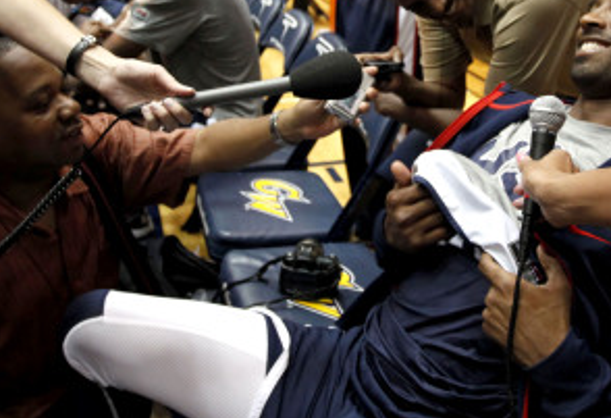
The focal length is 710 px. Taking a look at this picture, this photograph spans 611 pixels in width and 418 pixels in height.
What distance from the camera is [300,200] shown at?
275 centimetres

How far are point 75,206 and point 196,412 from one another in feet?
2.16

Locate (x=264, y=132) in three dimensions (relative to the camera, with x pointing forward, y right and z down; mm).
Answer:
(1972, -104, -213)

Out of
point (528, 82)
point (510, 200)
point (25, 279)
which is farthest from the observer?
point (528, 82)

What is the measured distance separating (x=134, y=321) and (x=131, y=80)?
1.64 feet

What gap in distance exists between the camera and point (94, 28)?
3.44 meters

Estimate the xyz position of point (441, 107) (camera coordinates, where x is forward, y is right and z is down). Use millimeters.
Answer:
(2534, 495, -371)

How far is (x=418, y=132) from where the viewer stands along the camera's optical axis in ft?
7.31

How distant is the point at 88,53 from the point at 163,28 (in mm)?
1450

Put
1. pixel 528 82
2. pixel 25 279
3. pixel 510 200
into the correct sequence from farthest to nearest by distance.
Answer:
1. pixel 528 82
2. pixel 25 279
3. pixel 510 200

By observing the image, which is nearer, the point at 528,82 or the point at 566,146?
the point at 566,146

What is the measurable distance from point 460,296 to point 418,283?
4.3 inches

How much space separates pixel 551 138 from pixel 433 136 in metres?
1.24

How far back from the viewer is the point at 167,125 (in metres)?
1.47

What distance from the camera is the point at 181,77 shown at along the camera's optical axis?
319cm

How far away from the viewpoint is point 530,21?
2.05m

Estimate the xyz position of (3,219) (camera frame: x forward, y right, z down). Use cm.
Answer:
(178, -67, 1)

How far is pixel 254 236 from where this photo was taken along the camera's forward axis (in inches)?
95.6

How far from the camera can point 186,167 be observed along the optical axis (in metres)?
2.09

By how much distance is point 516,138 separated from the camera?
158 cm

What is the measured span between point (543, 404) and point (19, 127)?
1.33 m

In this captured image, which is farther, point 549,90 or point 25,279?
point 549,90

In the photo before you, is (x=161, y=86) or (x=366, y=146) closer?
(x=161, y=86)
